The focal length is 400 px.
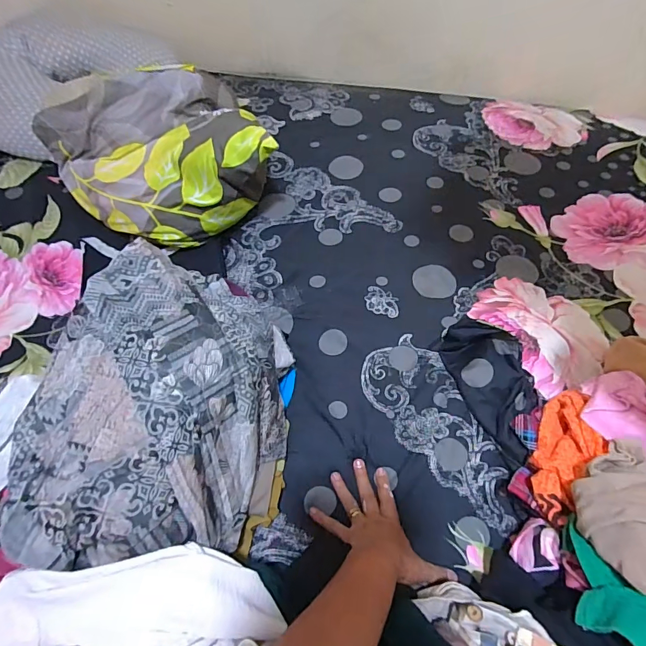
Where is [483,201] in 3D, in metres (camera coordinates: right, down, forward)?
(0.328, -0.249, 0.824)

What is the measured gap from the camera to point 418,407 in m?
0.610

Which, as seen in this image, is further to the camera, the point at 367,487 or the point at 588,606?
the point at 367,487

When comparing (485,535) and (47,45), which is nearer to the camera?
(485,535)

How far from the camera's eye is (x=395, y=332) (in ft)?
2.195

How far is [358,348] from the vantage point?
25.63 inches

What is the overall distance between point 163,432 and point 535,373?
0.536m

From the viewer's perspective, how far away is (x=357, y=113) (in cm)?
98.9

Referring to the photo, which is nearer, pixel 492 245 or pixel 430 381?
pixel 430 381

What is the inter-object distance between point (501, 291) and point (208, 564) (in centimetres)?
60.2

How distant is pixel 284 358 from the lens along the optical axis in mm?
577

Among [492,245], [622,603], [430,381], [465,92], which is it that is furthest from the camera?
[465,92]

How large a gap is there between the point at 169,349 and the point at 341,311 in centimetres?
33.2

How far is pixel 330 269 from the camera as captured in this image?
0.736 metres

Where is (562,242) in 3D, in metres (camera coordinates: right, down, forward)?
(0.457, -0.154, 0.770)

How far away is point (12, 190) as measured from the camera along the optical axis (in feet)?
2.840

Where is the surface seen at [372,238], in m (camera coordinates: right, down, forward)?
(0.097, -0.163, 0.779)

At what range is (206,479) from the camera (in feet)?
1.383

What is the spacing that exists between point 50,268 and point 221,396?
1.760 feet

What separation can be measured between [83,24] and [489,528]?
4.410 ft

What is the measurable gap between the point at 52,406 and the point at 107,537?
132 millimetres

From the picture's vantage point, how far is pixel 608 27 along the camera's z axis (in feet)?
3.013

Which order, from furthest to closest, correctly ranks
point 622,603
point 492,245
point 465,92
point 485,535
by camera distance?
point 465,92 > point 492,245 > point 485,535 > point 622,603
